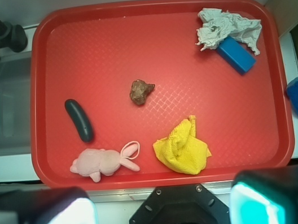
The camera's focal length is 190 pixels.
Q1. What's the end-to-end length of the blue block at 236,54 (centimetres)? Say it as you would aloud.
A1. Seven centimetres

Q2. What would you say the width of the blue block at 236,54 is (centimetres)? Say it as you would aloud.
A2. Four centimetres

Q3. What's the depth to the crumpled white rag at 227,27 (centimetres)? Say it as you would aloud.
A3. Thirty centimetres

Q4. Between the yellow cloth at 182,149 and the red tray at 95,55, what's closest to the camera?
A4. The yellow cloth

